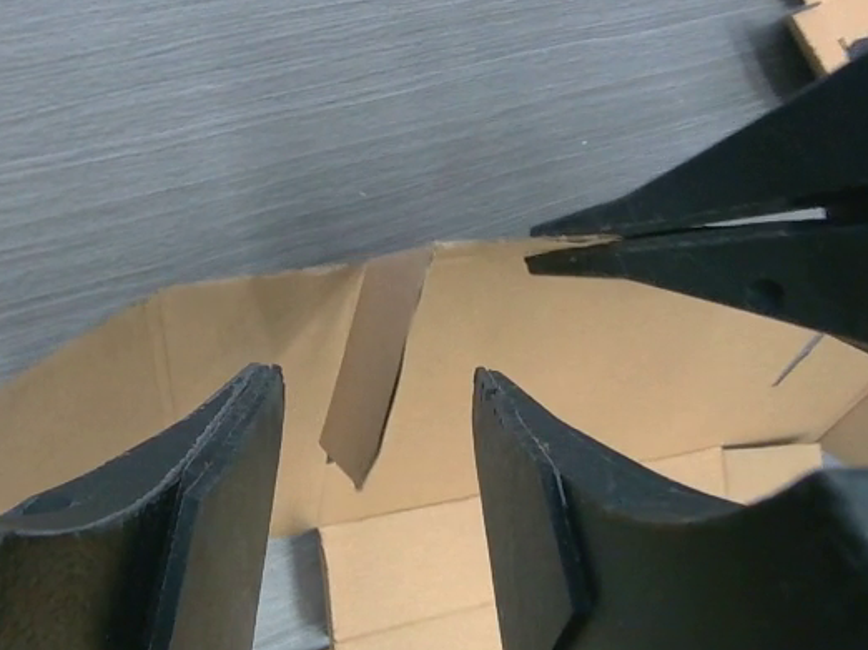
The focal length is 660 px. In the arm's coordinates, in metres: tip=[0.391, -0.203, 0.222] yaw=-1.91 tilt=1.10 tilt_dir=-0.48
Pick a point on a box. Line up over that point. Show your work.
Box: pixel (727, 396)
Spot straight below the gripper: (274, 412)
Gap right in the picture ≈ 0.234 m
Gap up in the picture ≈ 0.007 m
Picture right, in the arm's axes = (cos(yaw), sin(yaw)) = (cos(-1.91), sin(-1.91)) = (-0.333, -0.943)
Picture up, in the arm's axes = (-sin(yaw), cos(yaw)) = (0.943, -0.333)
Move = gap right × picture right + gap up × picture up = 0.234 × (-0.333, -0.943) + 0.007 × (0.943, -0.333) = (-0.071, -0.223) m
Goal = tip + move = (0.391, -0.203) + (-0.071, -0.223) = (0.320, -0.426) m
Distance to move = √((-0.071)² + (-0.223)²) = 0.234 m
Lined up before the move (within 0.02 m)? 0.234 ≥ 0.02, so no
